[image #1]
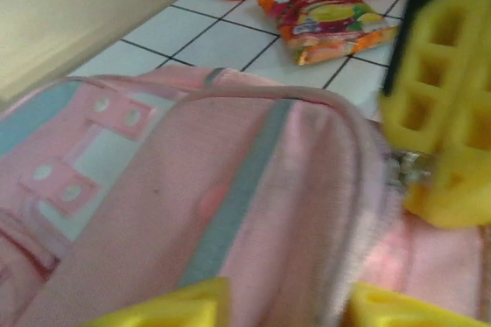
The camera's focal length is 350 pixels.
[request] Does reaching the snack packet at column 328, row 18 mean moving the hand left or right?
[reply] Right.
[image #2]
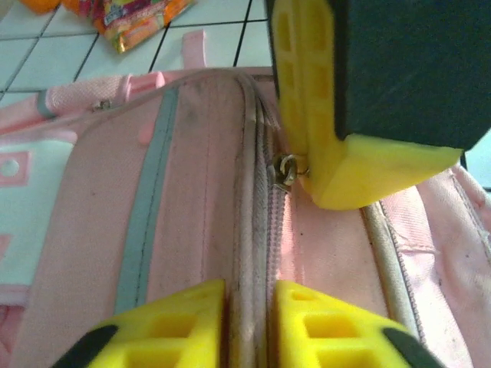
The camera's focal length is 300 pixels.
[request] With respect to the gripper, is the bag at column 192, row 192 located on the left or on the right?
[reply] Left.
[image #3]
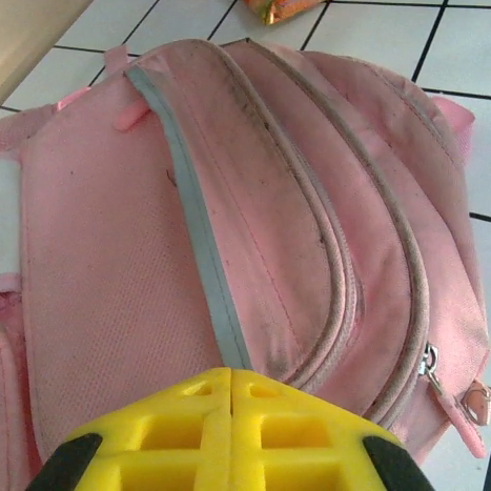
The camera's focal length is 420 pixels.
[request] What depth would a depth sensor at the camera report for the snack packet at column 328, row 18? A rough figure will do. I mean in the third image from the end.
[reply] Approximately 40 cm.
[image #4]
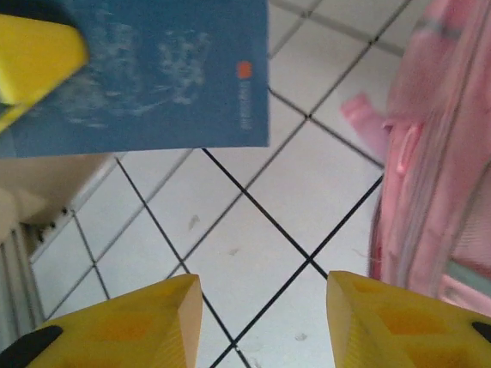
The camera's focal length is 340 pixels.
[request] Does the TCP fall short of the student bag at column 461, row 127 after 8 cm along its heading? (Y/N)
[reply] Y.
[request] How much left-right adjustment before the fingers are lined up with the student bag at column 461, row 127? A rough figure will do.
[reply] Right 13 cm.
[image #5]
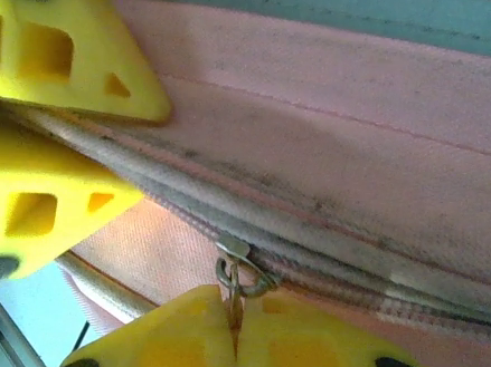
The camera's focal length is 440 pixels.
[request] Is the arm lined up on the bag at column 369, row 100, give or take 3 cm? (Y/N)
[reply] N.
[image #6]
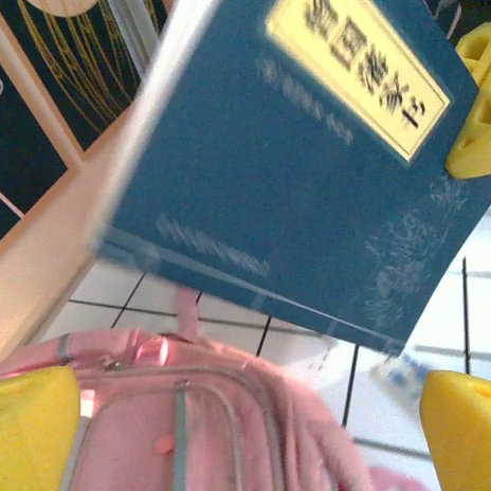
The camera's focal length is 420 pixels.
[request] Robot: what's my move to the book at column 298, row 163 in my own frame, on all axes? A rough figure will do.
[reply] Right 2 cm / up 3 cm / forward 8 cm.
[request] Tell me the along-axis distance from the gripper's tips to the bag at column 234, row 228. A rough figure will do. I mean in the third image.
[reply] Approximately 8 cm.
